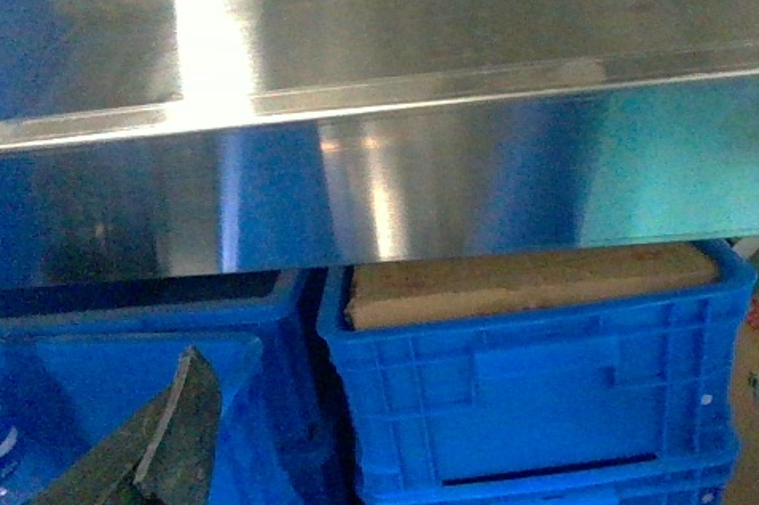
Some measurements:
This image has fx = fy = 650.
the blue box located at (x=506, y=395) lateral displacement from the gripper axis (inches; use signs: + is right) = +1.8
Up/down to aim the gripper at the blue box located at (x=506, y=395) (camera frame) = down
